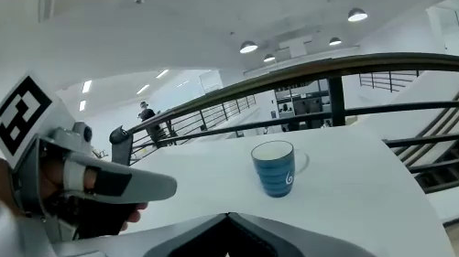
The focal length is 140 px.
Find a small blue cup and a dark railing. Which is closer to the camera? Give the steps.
Small blue cup: at (270, 155), depth ≈ 25.1 cm
Dark railing: at (332, 69), depth ≈ 45.0 cm
Comparison: 25.1 < 45.0
Closer: small blue cup
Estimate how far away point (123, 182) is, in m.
0.098
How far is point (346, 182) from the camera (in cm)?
22.1
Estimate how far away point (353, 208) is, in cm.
16.8
